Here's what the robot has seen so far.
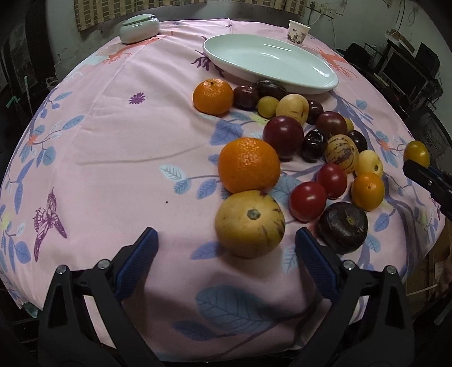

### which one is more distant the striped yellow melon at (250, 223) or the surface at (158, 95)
The surface at (158, 95)

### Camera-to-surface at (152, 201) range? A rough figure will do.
13 centimetres

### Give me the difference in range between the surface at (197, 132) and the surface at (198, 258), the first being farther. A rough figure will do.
6 centimetres

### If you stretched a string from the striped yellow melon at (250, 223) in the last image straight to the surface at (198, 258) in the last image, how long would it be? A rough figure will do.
4 centimetres

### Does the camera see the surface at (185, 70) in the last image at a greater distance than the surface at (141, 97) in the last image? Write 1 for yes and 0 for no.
1

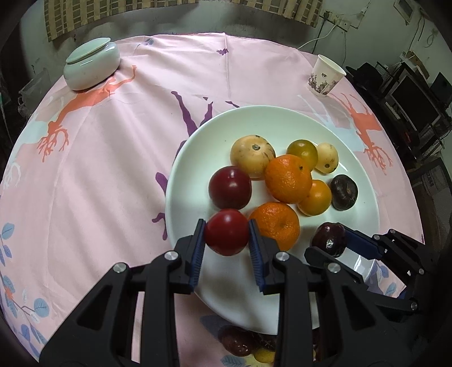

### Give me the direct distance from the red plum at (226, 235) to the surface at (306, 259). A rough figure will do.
7 centimetres

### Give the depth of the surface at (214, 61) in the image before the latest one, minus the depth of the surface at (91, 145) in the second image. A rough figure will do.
3 centimetres

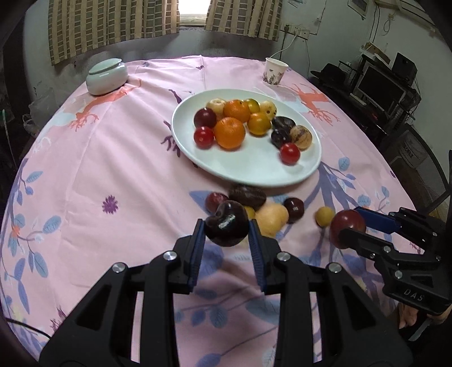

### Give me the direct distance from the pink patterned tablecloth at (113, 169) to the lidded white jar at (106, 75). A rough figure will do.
34 centimetres

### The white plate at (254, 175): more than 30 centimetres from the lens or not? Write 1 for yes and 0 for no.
0

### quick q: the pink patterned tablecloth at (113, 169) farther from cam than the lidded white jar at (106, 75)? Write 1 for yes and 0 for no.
0

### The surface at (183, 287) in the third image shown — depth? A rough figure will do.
6 centimetres

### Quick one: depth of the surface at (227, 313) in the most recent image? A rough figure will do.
14 centimetres

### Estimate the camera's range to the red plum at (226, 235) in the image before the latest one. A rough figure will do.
10 centimetres

